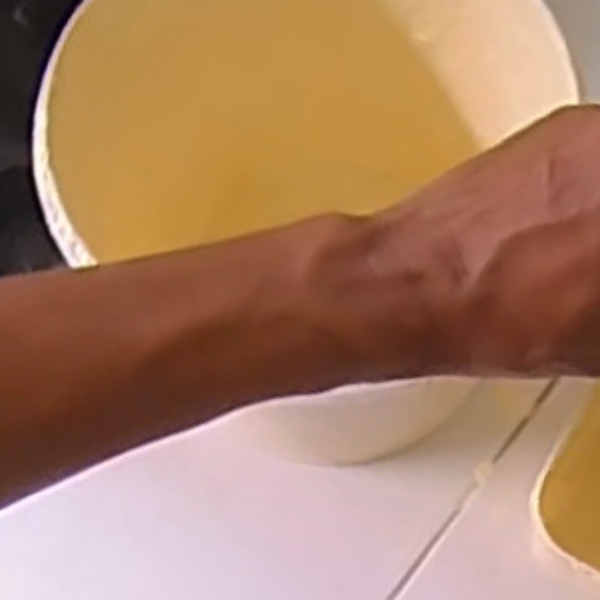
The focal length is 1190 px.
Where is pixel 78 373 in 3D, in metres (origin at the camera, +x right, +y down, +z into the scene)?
(-0.052, 0.018, 0.290)

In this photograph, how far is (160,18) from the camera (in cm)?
51.8

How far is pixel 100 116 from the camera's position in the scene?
518mm

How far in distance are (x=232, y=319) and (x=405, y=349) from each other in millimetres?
54

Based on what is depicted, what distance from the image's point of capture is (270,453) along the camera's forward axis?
24.06 inches

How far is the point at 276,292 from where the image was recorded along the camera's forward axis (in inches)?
12.82

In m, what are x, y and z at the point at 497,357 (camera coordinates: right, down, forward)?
(0.057, 0.017, 0.343)

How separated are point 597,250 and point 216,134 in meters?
0.268

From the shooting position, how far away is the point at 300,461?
612mm

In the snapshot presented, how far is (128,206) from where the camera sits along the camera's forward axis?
1.798 feet

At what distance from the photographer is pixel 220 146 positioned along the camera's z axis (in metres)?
0.568

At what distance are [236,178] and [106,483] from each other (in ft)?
0.533

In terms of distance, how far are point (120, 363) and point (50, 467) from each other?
0.032 metres

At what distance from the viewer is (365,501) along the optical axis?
0.605m

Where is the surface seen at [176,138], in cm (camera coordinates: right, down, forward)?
(-5.4, -7.1, 55.1)

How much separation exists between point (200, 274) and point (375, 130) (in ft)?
0.986

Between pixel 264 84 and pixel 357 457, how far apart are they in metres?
0.191

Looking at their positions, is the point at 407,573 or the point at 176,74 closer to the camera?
the point at 176,74

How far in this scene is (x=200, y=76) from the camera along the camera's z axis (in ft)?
1.785
